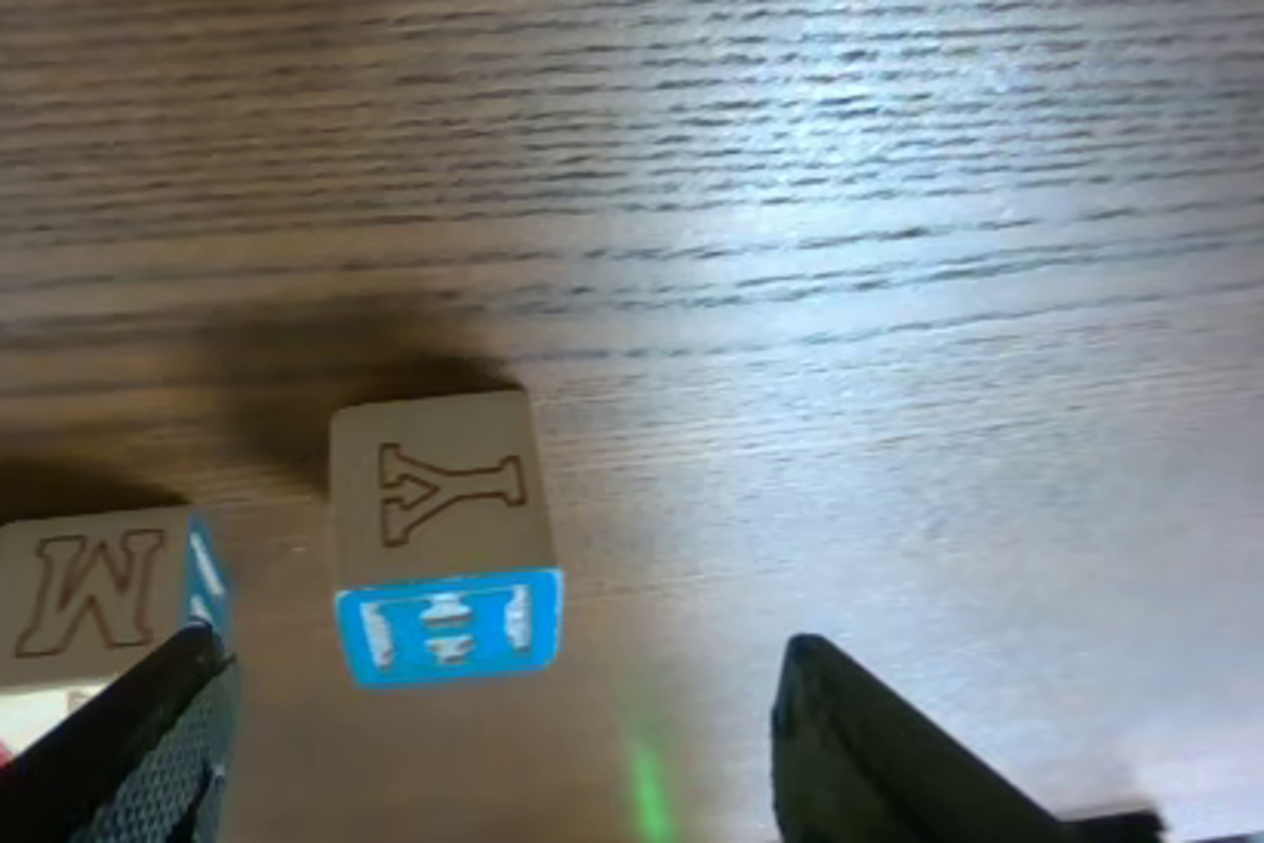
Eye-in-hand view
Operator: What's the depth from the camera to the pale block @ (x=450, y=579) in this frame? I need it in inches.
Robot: 4.9 in
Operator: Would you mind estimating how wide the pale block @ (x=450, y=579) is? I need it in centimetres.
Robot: 2.8 cm
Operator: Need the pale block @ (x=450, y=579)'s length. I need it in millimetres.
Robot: 39 mm
